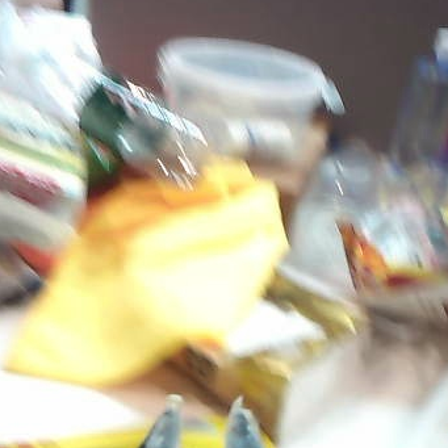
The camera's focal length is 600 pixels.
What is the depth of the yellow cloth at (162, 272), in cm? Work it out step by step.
Actual span ≈ 21.2 cm
Opposite edges: (94, 385), (230, 162)
Span in the image = √((230 − 94)² + (385 − 162)²) = 261 px
Distance from the camera = focal length × actual span / span in the image = 600 × 21.2 / 261 = 48.7 cm
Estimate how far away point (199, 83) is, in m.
0.523
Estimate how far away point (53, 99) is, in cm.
53.4
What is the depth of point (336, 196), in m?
0.680
